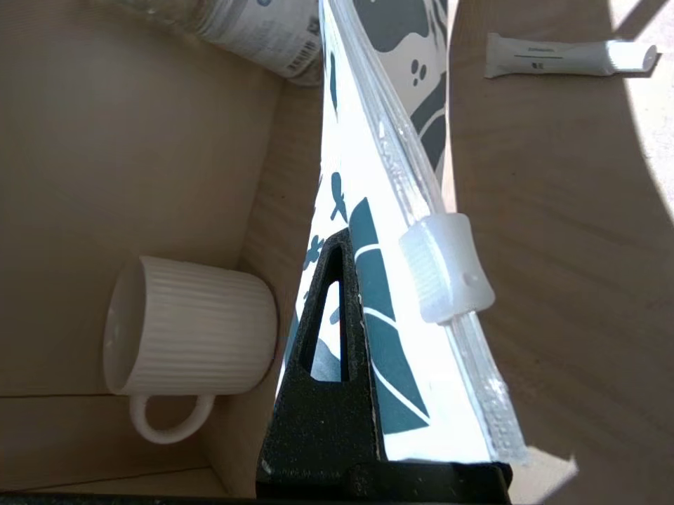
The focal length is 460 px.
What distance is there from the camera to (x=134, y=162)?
32.8 centimetres

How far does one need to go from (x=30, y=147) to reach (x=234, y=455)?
0.829 feet

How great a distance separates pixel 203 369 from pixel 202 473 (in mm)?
114

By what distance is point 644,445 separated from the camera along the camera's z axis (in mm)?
149

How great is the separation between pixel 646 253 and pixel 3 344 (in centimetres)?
37.1

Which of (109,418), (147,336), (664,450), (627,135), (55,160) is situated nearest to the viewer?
(664,450)

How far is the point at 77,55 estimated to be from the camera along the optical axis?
294mm

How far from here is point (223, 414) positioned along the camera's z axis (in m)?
0.351

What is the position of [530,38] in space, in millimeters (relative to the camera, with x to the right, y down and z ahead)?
(86, -94, 205)

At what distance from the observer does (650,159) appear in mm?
163

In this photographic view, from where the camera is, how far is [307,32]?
287mm

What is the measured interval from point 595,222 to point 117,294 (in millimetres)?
301

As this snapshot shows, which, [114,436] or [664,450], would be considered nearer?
[664,450]

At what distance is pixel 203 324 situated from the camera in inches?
11.12

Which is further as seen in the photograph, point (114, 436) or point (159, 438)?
point (114, 436)

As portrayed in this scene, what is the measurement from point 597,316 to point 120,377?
27.6 centimetres

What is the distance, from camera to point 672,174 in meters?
0.157

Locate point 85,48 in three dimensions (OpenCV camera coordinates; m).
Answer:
(-0.166, -0.135, 0.296)

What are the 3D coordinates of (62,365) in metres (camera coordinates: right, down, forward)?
(-0.202, 0.083, 0.326)

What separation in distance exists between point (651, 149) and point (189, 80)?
295mm

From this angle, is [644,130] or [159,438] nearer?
[644,130]

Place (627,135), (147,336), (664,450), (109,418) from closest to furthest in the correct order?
(664,450)
(627,135)
(147,336)
(109,418)

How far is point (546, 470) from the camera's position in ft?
0.553
